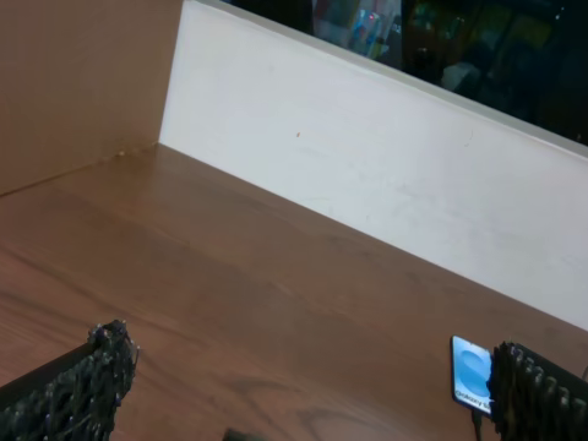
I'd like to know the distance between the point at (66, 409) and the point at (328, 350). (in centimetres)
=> 55.6 centimetres
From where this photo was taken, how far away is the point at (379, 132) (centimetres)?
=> 88.5 centimetres
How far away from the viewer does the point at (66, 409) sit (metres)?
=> 0.081 metres
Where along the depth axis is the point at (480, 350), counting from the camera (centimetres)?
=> 70.6 centimetres
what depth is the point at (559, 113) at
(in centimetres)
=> 83.8 centimetres
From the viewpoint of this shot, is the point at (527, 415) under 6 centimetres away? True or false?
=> False
